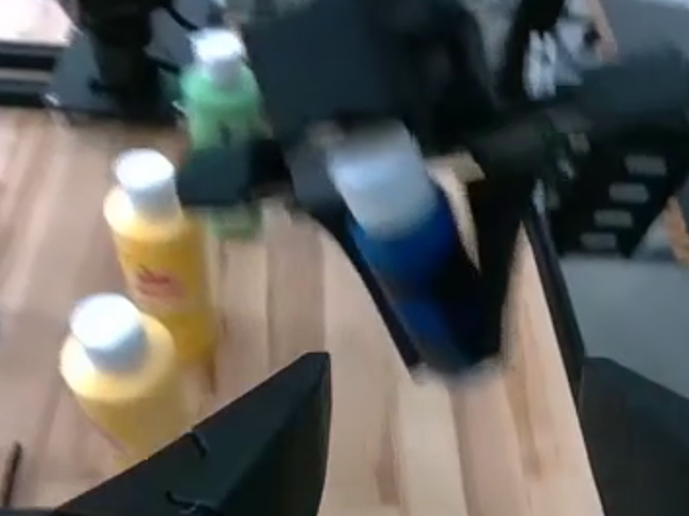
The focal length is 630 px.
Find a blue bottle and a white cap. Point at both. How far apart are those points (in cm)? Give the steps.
Blue bottle: pixel (403, 228), depth: about 19.0 cm
White cap: pixel (378, 172), depth: about 18.0 cm
Offset in the image plane: about 1.7 cm
Depth offset = 19.0 - 18.0 = 1.0 cm
Straight-line distance = sqrt(offset in the image plane^2 + depth offset^2) = sqrt(1.7^2 + 1.0^2) = 2.0 cm
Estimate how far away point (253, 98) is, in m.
0.423
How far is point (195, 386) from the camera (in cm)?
43.6
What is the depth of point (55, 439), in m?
0.400
